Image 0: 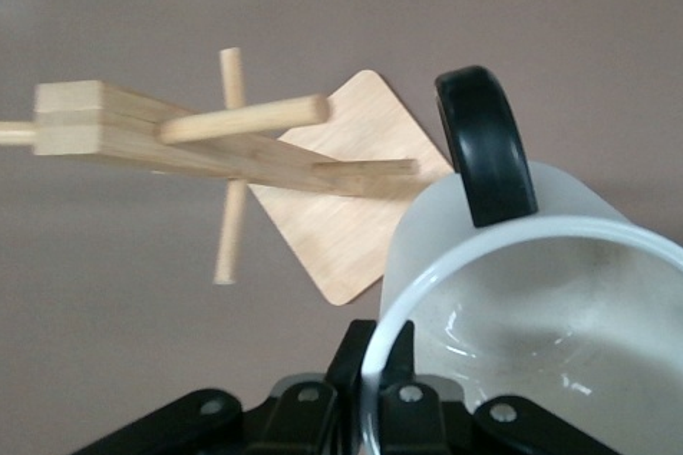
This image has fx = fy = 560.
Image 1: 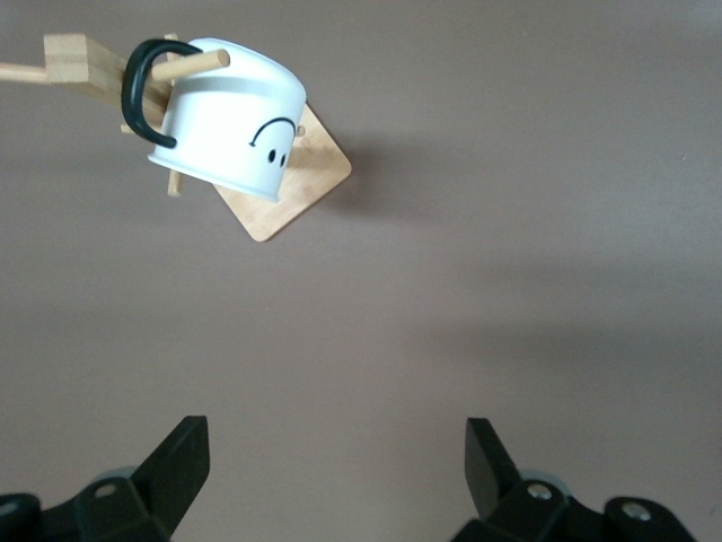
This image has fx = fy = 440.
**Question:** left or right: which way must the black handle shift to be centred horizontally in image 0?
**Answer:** Left

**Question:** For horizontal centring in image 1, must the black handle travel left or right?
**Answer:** Right

